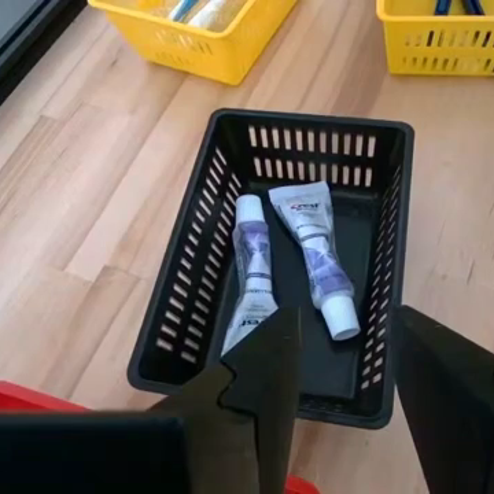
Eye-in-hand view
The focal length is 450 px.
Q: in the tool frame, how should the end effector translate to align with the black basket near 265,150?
0.035 m to the left and 0.022 m up
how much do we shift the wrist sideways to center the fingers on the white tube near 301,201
0.014 m to the left
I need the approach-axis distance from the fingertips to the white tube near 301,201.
0.162 m
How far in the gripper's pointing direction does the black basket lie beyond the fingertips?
0.172 m
